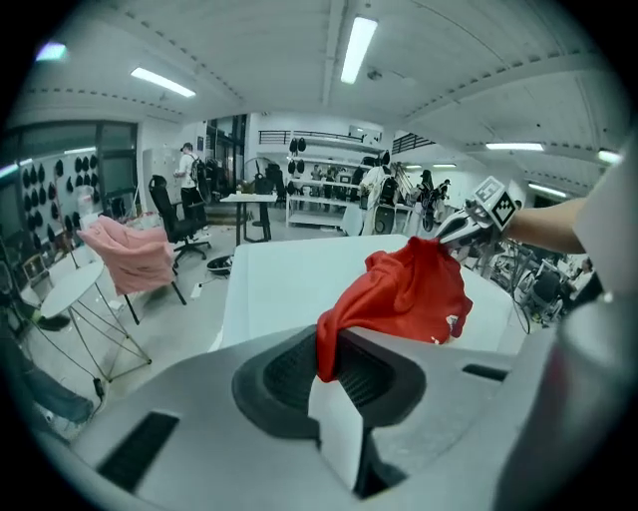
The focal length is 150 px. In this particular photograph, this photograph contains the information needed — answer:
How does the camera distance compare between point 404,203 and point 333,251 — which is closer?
point 333,251

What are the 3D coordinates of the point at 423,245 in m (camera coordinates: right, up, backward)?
(0.210, 0.014, -0.278)

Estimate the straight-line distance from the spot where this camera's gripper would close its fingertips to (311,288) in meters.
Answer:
0.221

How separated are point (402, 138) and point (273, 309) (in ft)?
29.782

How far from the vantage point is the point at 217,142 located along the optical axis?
14.327ft

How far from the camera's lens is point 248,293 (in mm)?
287

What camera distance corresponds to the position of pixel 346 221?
8.651ft

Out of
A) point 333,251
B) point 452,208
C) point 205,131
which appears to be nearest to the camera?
point 333,251

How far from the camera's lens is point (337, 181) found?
2991mm

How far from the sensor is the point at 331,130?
710.7 cm

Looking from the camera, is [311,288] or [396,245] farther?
[396,245]

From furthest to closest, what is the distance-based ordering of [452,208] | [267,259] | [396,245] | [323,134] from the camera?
[323,134] > [452,208] > [396,245] > [267,259]

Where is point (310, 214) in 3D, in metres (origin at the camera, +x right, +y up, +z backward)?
(-0.289, 0.966, -3.769)

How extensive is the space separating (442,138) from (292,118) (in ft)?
24.412

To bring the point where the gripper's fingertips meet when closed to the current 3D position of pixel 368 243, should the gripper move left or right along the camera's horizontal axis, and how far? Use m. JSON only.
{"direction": "right", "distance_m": 0.188}

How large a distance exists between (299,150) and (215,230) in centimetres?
228.8

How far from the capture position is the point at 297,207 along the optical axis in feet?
13.708

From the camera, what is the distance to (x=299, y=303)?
282 mm

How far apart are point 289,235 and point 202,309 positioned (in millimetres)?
1986

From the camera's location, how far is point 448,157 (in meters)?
3.968

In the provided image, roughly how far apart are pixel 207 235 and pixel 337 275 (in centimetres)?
299.3

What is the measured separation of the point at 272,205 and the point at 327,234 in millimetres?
1963

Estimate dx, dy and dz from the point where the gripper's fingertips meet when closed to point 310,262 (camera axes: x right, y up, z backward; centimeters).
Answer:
(-4.0, 2.2, -31.7)

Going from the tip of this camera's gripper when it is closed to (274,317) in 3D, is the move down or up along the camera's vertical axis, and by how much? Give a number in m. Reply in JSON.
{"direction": "down", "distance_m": 0.062}

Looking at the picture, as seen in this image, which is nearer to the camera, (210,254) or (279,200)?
(210,254)

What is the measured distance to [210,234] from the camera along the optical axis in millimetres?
2479

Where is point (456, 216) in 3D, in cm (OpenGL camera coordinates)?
(31.1, 8.3, -27.6)
